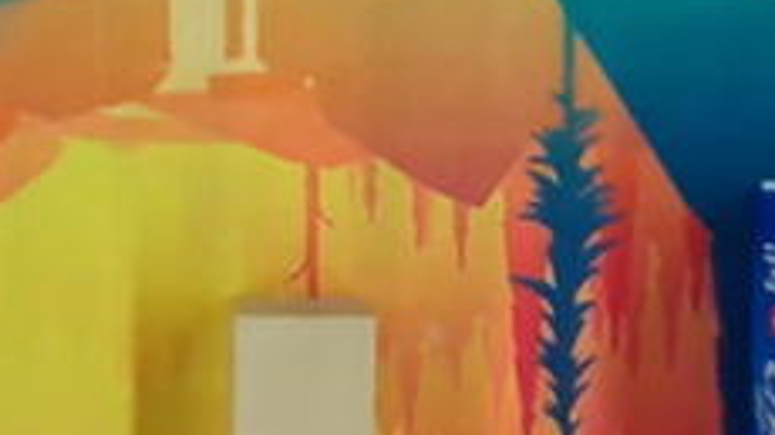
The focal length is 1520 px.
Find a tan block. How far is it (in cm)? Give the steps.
Position in the image: (304, 338)
Endpoints: (234, 377), (375, 377)
Size in pixels = 375 − 234 = 141 px
Real size ≈ 2.9 cm
Distance = focal length × real size ÷ size in pixels = 1520 × 2.9 ÷ 141 = 31.3 cm
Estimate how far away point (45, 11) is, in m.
0.327
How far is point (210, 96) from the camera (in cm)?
33.2
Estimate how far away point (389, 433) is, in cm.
34.6
